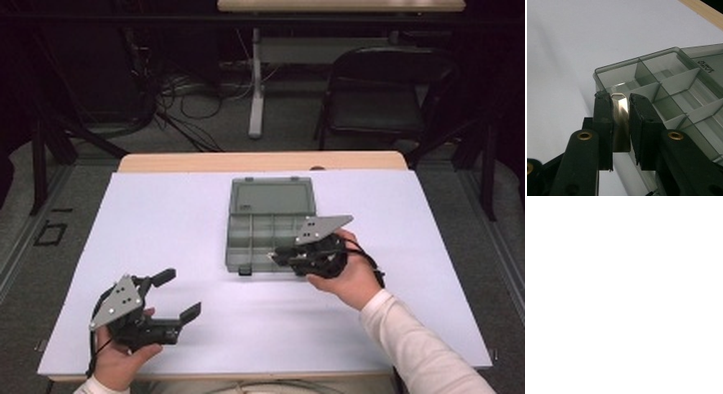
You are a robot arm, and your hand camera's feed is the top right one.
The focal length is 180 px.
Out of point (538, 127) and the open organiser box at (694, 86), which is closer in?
Point (538, 127) is nearer the lens.
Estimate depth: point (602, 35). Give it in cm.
Around 33.2 centimeters.
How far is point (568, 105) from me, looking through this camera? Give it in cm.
I'd estimate 22.7 centimeters.
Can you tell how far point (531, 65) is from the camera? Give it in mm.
About 264 millimeters from the camera.
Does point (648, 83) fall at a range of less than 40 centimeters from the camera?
yes
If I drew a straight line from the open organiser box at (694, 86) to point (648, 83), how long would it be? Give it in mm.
It comes to 70 millimeters.
